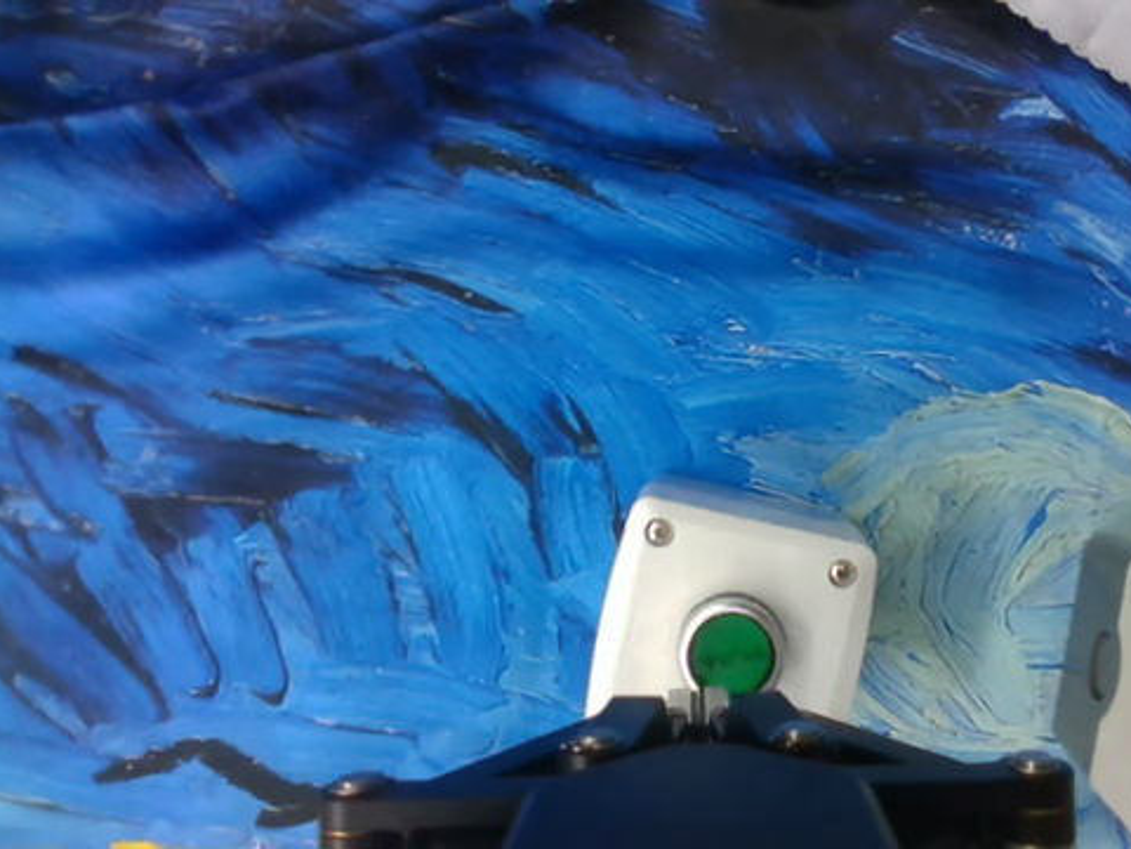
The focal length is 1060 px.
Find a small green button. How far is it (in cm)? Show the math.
Position in the image: (733, 656)
Opposite edges: (689, 654), (774, 654)
Size in the image = 774 - 689 = 85 px
Physical size: about 2.3 cm
Distance from the camera = focal length * physical size / size in the image = 1060 * 2.3 / 85 = 28.7 cm
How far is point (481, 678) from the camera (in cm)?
37.2
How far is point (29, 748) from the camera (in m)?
0.38
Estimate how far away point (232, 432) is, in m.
0.37
